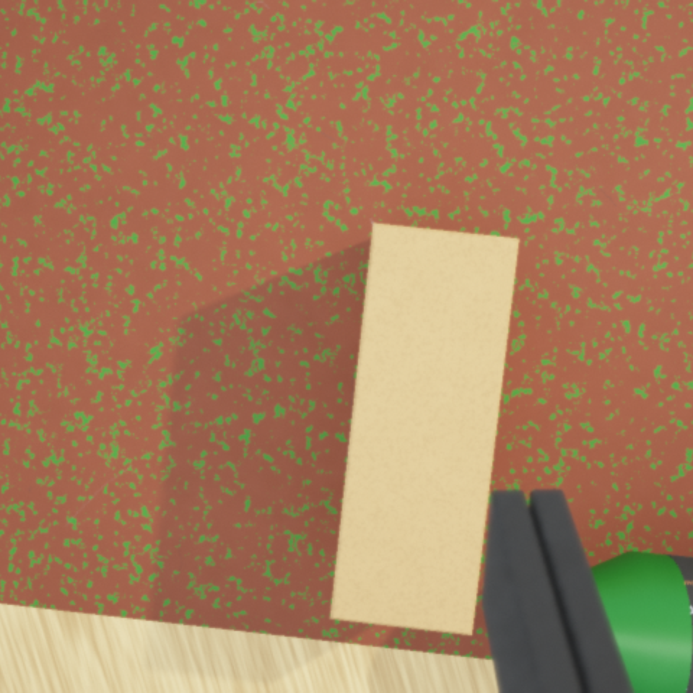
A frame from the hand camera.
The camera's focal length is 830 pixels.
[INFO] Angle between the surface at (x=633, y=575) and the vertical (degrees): 21
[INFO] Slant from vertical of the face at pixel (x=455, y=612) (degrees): 90
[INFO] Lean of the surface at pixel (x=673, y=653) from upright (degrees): 81
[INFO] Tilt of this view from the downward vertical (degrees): 4
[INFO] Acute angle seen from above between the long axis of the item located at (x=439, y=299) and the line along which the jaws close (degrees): 83
